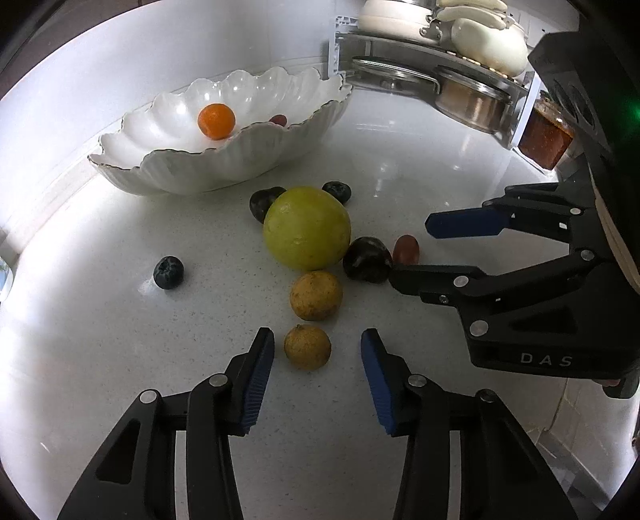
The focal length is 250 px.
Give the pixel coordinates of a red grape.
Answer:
(278, 119)

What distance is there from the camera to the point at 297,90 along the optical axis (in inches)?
10.38

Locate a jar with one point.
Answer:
(546,136)

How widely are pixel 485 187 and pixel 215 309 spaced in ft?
0.948

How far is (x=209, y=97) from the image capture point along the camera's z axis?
0.266 meters

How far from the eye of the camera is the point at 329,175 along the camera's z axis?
0.210 m

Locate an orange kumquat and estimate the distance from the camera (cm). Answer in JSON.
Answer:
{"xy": [216, 121], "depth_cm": 21.8}

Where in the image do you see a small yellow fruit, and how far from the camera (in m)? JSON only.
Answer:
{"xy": [307, 347], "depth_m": 0.108}

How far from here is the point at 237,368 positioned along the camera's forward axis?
0.085 meters

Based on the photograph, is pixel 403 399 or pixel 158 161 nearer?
pixel 403 399

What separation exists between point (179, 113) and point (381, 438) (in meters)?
0.410

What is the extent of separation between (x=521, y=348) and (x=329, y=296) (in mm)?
88

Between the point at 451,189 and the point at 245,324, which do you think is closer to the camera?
the point at 245,324

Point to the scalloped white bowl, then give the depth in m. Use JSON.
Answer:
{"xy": [224, 160], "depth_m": 0.140}

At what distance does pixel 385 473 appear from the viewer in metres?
0.087

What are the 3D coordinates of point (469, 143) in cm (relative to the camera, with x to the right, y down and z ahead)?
(23.1, -19.5, 28.4)

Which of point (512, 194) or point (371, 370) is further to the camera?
point (512, 194)

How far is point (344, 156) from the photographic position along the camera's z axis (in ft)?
0.753

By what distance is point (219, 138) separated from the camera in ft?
0.779

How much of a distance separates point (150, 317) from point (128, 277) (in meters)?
0.047

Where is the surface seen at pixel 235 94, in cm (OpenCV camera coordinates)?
(-11.9, -25.9, 27.6)

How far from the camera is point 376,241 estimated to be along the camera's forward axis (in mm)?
139

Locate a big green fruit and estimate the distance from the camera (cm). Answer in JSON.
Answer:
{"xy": [307, 228], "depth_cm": 12.0}
